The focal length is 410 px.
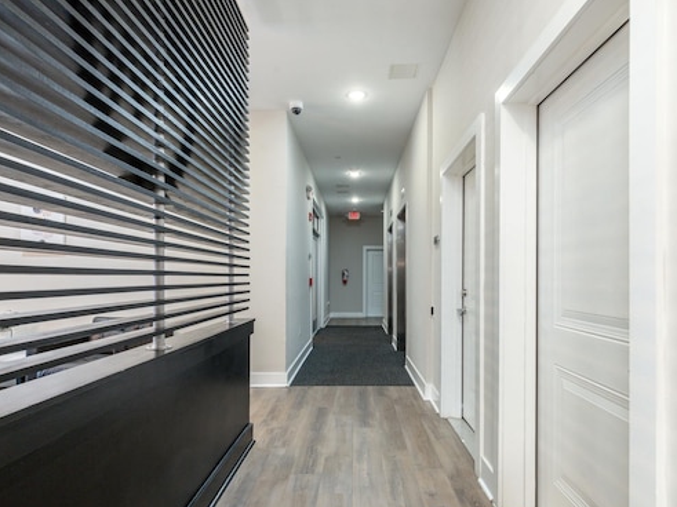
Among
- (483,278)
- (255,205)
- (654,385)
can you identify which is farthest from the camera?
(255,205)

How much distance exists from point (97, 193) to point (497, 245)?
5.40 ft

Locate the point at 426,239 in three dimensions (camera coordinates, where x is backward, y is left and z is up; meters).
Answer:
(-3.93, -0.85, 0.13)

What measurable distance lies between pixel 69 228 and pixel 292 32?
2.52 metres

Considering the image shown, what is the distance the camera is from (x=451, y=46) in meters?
3.06

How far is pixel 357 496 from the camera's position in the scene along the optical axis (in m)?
2.07

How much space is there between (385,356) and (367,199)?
13.4 ft

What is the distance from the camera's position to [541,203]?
6.18ft

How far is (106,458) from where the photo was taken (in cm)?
119

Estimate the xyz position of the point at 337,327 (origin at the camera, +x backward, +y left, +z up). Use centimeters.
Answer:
(-928, 2, -166)

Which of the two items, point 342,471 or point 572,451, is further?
point 342,471

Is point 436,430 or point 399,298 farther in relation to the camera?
point 399,298

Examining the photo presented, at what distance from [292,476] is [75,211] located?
1875 millimetres

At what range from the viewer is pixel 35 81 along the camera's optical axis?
3.18 ft

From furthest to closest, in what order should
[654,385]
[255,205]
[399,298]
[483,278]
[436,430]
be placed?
[399,298] > [255,205] > [436,430] > [483,278] > [654,385]

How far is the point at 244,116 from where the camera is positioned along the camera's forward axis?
2.70 meters

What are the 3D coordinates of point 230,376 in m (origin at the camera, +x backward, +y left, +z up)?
(-2.34, 0.60, -0.70)

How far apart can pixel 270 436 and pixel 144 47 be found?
2468mm

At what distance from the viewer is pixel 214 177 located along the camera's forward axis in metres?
2.13

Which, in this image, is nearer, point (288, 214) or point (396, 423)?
point (396, 423)

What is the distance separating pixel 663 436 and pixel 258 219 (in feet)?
12.7

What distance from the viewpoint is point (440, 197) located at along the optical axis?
3347mm

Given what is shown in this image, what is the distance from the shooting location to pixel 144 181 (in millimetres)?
1602
